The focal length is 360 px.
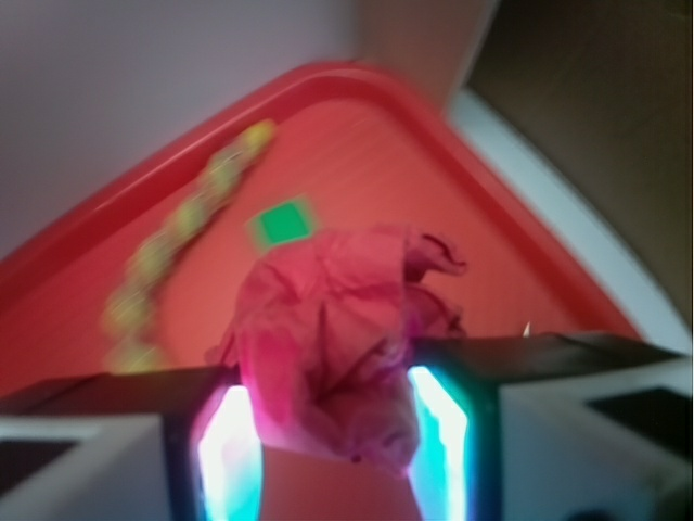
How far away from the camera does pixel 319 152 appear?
0.209 m

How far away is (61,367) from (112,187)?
10.2cm

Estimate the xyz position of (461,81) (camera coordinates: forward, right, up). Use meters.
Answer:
(0.173, 0.065, 0.091)

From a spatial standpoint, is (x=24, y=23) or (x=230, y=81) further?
(x=230, y=81)

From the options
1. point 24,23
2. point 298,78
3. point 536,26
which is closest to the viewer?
point 24,23

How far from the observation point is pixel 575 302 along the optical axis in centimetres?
17.4

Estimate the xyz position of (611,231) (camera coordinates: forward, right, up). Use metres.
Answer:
(0.196, 0.163, 0.019)

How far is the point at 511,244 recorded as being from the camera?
188mm

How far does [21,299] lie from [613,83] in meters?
0.324

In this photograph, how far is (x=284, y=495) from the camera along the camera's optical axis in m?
0.167

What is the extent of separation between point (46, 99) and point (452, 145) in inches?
7.69

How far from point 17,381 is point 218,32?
213mm

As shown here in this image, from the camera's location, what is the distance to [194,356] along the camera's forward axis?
0.601 ft

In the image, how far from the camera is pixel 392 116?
20.9cm

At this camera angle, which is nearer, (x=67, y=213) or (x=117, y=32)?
(x=117, y=32)

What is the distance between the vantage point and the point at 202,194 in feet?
0.631

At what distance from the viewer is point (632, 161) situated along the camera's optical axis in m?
0.162

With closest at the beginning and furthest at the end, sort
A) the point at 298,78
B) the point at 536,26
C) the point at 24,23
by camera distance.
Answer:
the point at 24,23 → the point at 536,26 → the point at 298,78

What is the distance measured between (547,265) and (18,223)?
0.282m

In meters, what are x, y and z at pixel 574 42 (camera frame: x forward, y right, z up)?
(0.150, 0.112, 0.102)

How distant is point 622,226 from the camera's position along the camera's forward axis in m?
0.187

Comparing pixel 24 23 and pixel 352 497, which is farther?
pixel 352 497

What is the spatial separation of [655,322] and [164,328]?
0.890 ft
